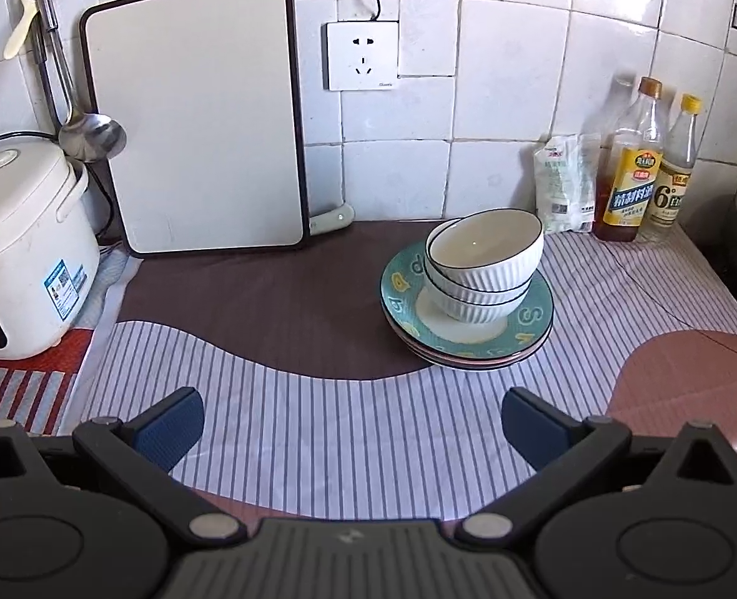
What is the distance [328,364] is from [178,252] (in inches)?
11.89

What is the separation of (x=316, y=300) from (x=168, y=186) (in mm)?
256

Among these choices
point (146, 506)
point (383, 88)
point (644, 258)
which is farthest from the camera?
point (644, 258)

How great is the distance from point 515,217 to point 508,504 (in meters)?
0.45

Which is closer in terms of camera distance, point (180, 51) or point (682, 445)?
point (682, 445)

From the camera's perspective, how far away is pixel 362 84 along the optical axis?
1.831 ft

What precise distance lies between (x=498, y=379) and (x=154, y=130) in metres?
0.52

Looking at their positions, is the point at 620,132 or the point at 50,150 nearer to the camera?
the point at 50,150

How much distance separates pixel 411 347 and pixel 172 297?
1.052ft

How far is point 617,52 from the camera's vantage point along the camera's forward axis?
1.734ft

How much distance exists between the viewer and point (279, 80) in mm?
515

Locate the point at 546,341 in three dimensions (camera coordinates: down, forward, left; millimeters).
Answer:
(51, 528, -212)

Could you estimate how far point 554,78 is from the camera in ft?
1.84

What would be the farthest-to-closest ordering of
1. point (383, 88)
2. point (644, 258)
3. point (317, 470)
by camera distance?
point (644, 258), point (383, 88), point (317, 470)

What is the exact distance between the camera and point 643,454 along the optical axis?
0.277ft

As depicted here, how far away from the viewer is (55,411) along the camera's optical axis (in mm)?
449

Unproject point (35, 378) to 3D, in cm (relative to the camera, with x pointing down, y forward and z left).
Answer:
(10.2, 47.9, 41.9)

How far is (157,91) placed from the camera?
0.50 metres

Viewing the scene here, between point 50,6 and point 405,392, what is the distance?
0.63 m

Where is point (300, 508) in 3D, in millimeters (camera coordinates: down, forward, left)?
(188, 388, 59)

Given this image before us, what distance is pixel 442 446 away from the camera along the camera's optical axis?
435 millimetres

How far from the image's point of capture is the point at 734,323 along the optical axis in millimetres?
547
